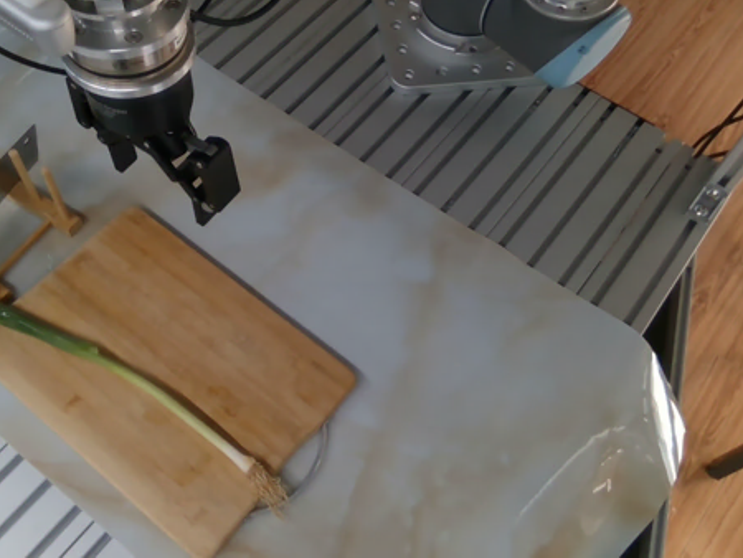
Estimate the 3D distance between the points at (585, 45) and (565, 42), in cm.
2.2
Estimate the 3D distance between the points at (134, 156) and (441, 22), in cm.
51.0
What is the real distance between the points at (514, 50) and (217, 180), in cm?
51.1
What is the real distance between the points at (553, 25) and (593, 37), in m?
0.045
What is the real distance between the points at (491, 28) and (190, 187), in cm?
51.3
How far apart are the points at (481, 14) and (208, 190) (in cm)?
51.8
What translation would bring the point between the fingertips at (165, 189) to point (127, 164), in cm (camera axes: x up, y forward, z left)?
2.2, 1.1, 3.5
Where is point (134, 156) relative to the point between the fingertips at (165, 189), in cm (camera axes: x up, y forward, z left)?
3.0, 1.3, 3.0
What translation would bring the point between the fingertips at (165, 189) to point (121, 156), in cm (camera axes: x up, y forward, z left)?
2.8, -0.3, 3.7
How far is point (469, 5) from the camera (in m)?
0.929
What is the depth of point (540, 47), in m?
0.876
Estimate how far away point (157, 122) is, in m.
0.525
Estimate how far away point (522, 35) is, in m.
0.885
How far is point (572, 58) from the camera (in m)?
0.857
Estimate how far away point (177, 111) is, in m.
0.530
